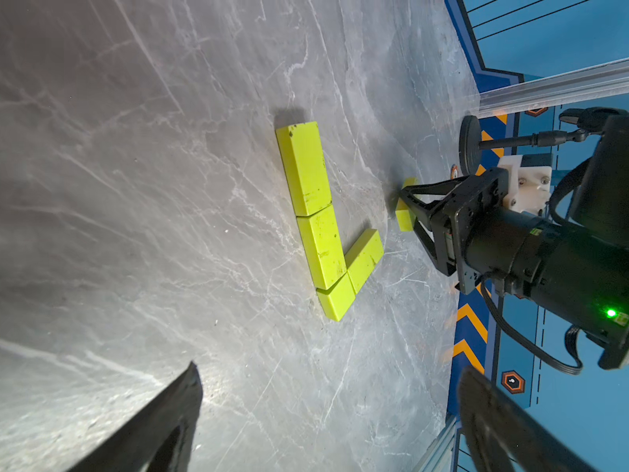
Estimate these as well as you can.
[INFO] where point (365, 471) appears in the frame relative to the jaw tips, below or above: below
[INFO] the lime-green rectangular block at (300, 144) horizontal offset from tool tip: left by 2.2cm
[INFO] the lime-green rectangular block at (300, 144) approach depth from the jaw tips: 12.8cm
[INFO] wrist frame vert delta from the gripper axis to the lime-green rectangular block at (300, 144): up by 5.6cm
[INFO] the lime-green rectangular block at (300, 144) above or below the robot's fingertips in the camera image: above
